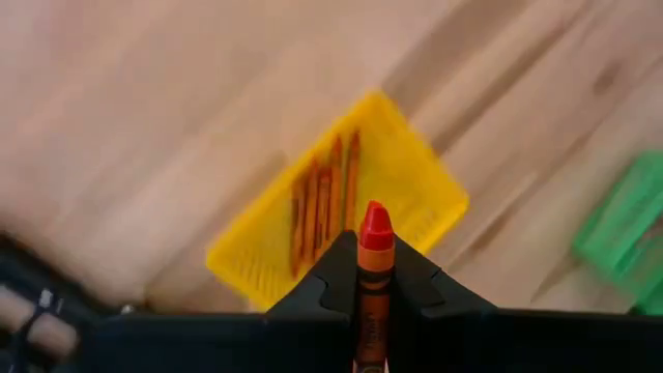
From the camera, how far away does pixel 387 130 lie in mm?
243

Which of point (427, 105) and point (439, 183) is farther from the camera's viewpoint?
point (427, 105)

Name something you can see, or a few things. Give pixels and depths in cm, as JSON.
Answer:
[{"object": "orange-red crayon", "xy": [375, 258], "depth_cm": 7.3}]

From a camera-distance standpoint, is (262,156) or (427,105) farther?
(427,105)

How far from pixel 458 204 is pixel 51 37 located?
0.963 ft

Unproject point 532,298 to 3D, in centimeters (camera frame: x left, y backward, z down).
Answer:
(-21.3, -35.5, 11.7)

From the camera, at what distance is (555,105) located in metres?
0.310

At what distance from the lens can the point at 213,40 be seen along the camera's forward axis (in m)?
0.234

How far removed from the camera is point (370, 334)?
0.248 ft

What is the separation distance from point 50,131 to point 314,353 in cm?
27.1

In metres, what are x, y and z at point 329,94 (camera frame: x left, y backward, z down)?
(0.003, -0.260, -0.073)

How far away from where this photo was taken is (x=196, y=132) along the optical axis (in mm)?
243

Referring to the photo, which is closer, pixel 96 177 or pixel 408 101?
pixel 96 177

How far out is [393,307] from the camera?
0.238 ft

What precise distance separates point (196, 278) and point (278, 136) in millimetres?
130

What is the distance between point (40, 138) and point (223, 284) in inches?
6.37

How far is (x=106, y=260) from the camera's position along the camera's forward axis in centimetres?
24.8

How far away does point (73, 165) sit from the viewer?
0.752 ft
